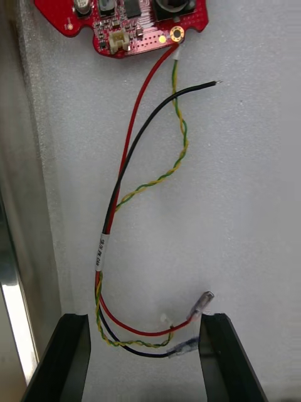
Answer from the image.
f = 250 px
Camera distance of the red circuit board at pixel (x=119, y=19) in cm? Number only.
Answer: 10.3
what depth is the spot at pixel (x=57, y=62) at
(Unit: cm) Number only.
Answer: 11.8
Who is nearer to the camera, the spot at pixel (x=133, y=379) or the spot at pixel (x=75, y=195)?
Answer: spot at pixel (x=75, y=195)
